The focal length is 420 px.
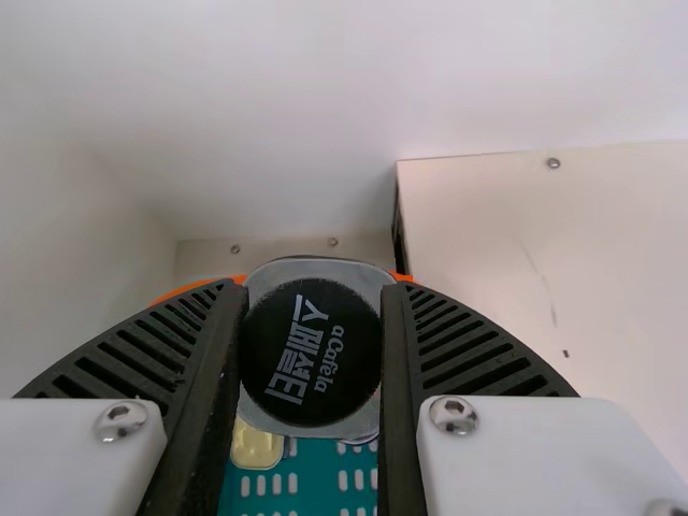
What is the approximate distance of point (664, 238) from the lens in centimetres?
41.2

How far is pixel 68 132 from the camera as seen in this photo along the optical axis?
1.312 feet

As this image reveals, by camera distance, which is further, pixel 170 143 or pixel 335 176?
pixel 335 176

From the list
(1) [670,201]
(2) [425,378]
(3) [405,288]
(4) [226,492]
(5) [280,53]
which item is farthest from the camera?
(4) [226,492]

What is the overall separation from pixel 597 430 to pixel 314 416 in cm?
6.3

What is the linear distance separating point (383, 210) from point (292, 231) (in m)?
0.13

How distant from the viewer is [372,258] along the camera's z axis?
1.910 ft

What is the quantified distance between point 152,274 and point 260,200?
0.18m

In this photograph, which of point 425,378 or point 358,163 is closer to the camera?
point 425,378

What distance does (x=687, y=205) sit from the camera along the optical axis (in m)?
0.42

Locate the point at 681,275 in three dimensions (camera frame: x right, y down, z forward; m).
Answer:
(0.321, 0.023, 0.396)

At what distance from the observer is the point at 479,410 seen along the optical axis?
0.07 m

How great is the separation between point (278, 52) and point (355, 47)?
2.44 inches

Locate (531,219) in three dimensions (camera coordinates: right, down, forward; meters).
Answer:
(0.193, -0.033, 0.430)

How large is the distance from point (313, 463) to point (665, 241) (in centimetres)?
43.9

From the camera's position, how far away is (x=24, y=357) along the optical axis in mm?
394

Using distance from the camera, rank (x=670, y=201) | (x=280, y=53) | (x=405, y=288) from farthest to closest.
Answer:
1. (x=670, y=201)
2. (x=280, y=53)
3. (x=405, y=288)

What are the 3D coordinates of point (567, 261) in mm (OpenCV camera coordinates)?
(218, 10, 408)

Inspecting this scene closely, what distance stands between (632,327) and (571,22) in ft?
0.88

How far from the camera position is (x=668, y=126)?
437mm

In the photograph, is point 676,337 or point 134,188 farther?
point 134,188

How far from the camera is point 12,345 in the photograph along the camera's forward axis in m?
0.38

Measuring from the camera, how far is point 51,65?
337mm
